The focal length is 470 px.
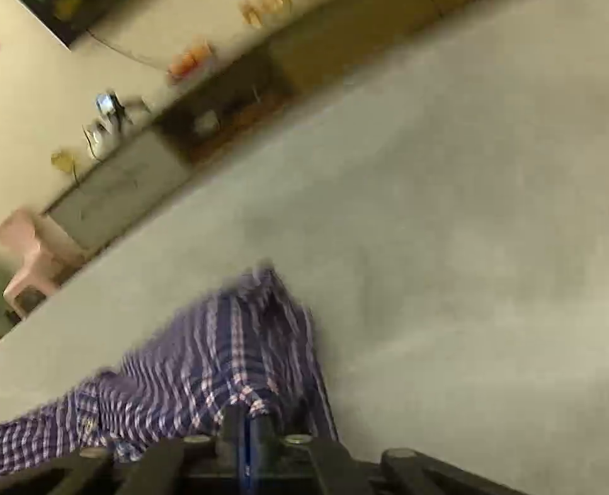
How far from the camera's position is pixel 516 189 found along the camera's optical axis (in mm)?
290

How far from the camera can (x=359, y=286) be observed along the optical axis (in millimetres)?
311

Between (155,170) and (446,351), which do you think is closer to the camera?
(446,351)

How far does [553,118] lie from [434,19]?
1.383 meters

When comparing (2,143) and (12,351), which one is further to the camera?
(2,143)

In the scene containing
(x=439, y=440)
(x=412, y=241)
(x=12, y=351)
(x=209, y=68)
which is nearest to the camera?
(x=439, y=440)

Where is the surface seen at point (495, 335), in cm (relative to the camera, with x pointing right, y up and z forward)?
(9.9, -4.2, 22.5)

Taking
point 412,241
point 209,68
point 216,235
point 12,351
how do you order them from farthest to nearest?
point 209,68 → point 12,351 → point 216,235 → point 412,241

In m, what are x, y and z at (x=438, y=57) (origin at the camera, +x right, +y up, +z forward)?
(0.159, 0.223, 0.506)

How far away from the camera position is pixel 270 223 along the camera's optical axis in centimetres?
44.6

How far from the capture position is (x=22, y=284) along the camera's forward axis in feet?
6.858

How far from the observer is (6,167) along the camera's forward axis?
6.657 ft

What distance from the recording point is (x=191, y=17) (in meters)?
1.757

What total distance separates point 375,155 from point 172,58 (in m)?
1.709

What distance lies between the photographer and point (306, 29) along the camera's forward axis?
1495mm

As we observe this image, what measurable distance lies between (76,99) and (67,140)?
215mm

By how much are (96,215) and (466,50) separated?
172.7 centimetres

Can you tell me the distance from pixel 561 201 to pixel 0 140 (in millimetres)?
2395

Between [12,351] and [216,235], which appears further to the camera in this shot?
[12,351]

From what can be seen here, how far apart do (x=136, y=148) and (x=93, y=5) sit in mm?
644

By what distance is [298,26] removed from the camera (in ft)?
4.882

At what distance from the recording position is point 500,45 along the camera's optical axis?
0.447 m

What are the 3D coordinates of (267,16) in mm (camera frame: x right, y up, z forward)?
(-120, 918, 1711)
